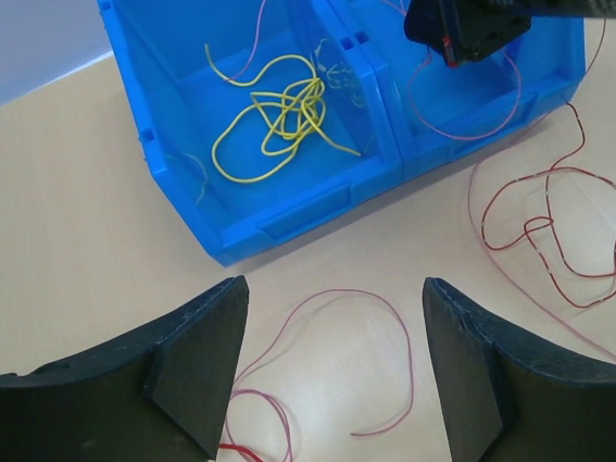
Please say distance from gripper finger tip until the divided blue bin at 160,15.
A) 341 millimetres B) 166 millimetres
A
